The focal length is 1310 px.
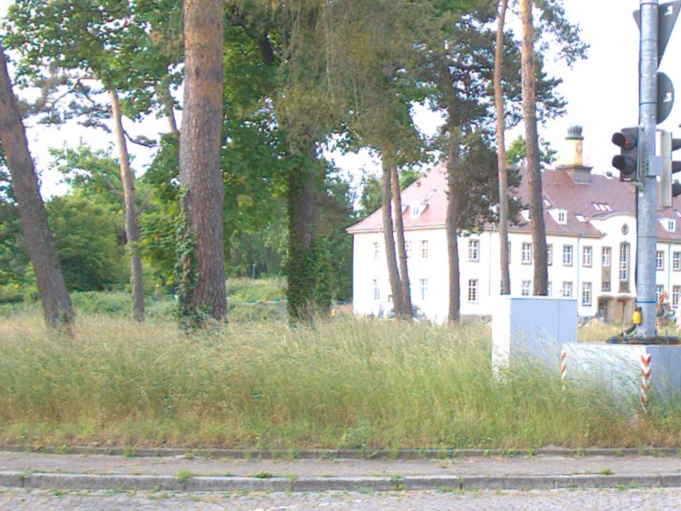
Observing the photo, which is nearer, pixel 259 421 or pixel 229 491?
pixel 229 491

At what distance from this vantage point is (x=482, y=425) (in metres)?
14.1

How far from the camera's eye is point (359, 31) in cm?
1797

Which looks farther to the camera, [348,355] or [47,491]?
[348,355]

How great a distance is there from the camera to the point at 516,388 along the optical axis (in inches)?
581

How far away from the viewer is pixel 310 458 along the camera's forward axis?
44.2 feet

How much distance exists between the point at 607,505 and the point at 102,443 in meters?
5.67

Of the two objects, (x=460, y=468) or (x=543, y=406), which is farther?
(x=543, y=406)

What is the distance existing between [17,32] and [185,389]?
14.1 meters

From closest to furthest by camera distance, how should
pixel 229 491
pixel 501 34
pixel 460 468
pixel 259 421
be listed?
pixel 229 491 → pixel 460 468 → pixel 259 421 → pixel 501 34

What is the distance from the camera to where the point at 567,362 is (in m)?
14.8

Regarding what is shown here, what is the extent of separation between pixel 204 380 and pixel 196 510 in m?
3.61

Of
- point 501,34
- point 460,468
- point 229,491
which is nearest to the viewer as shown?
point 229,491

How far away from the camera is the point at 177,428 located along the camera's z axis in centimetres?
1395

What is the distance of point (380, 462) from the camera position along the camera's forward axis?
13.4m

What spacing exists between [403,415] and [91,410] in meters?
3.39

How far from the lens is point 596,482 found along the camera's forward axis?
1223 centimetres

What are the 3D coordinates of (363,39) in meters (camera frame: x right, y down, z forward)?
(0.28, -2.43, 15.70)

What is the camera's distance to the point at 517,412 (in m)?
14.4

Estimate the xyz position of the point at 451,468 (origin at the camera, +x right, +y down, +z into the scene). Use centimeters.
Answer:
(110, 203, 1305)

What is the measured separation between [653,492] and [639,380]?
281 cm

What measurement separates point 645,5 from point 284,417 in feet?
20.2

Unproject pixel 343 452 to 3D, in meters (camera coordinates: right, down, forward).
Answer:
(0.03, 1.94, 13.53)
